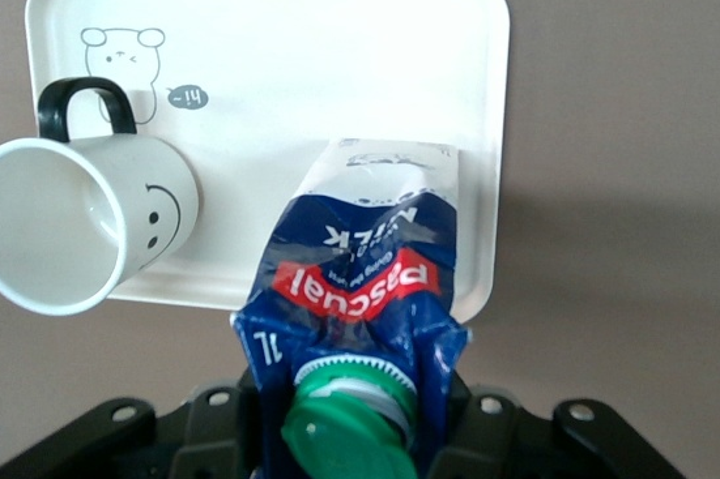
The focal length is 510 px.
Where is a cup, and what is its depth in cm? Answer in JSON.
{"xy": [72, 214], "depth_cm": 32.3}
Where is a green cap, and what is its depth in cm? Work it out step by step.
Location: (343, 443)
Edges: (284, 425), (396, 425)
Span in pixels = 396 - 284 = 112 px
Real span ≈ 2.4 cm
Distance = focal length × real span / span in pixels = 510 × 2.4 / 112 = 10.9 cm
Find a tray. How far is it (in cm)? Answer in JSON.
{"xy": [245, 64], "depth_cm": 31.9}
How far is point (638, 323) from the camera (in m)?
0.317
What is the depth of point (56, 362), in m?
0.380
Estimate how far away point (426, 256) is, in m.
0.128
